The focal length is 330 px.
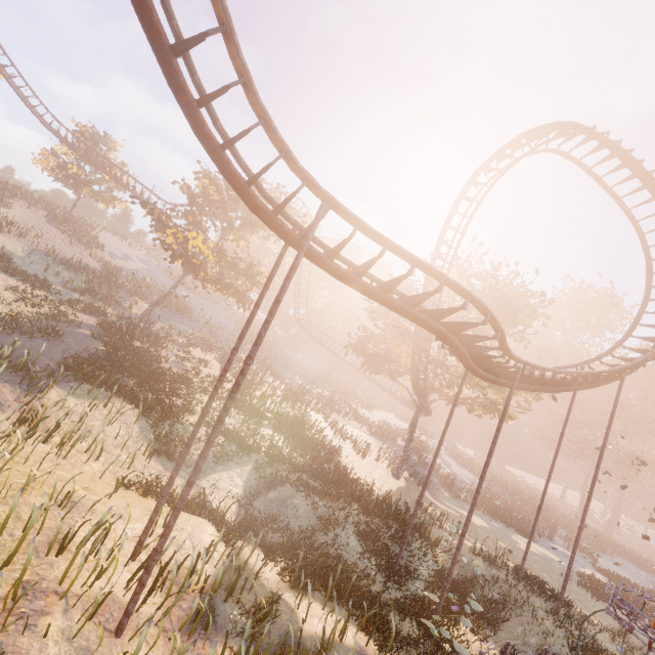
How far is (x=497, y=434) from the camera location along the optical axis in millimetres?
12484

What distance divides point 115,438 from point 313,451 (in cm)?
1298

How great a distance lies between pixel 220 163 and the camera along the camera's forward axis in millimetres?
7188

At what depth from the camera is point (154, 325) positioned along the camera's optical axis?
27.9 metres

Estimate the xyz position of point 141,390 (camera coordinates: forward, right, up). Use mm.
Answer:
(17156, -9731, -3297)

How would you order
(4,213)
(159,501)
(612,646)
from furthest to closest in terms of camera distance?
(4,213)
(612,646)
(159,501)

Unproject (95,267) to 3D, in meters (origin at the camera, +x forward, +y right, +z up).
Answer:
(31.97, -22.63, 5.84)

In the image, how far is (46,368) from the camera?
13406 mm

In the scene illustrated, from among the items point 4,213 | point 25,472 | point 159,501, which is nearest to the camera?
point 159,501

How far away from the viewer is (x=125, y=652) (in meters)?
5.48

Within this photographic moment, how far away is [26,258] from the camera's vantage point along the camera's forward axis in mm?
26625

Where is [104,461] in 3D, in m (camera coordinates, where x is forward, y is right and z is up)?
(12.07, -8.20, -4.92)

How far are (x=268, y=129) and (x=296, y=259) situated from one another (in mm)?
2656

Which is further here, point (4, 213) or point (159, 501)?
point (4, 213)

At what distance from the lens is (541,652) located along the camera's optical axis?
35.7ft

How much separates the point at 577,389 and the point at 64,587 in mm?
20289

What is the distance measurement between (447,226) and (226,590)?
63.1 feet

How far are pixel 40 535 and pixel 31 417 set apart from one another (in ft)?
19.4

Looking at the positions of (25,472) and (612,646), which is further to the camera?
(612,646)

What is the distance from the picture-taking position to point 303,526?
13438mm

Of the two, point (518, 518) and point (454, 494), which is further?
point (518, 518)

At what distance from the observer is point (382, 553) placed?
551 inches

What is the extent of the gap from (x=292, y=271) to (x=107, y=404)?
1240cm
